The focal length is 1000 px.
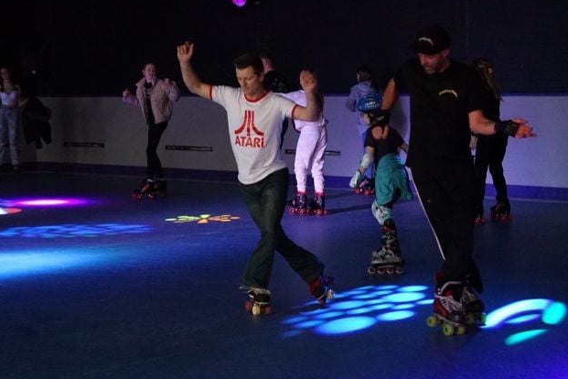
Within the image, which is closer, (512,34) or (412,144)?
(412,144)

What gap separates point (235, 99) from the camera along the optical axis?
6013 mm

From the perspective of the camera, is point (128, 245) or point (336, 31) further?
point (336, 31)

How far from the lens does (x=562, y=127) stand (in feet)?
40.5

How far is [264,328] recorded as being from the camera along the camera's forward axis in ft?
18.7

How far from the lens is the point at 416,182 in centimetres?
562

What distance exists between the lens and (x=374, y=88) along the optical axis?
44.5 feet

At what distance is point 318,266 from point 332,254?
82.0 inches

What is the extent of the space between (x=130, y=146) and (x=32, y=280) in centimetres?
1000

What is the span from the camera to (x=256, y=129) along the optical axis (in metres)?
5.90

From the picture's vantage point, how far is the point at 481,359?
5007mm

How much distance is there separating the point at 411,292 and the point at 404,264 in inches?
42.6

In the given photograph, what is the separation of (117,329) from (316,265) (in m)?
1.28

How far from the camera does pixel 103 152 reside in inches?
690

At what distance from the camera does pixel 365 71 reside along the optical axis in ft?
43.9

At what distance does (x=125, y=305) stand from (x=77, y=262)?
1.80m

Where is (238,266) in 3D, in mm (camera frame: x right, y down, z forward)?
(-351, 593, 7720)

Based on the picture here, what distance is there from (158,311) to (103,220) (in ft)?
16.0

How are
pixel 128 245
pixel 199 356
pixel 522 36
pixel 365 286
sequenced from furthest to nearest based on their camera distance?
pixel 522 36 > pixel 128 245 > pixel 365 286 > pixel 199 356

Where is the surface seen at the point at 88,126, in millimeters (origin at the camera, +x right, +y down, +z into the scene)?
(-3442, -1103, 17695)

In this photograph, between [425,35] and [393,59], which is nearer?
[425,35]

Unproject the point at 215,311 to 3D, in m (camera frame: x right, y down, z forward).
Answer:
(-0.42, 0.74, 6.15)

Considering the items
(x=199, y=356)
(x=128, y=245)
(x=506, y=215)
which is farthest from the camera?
(x=506, y=215)
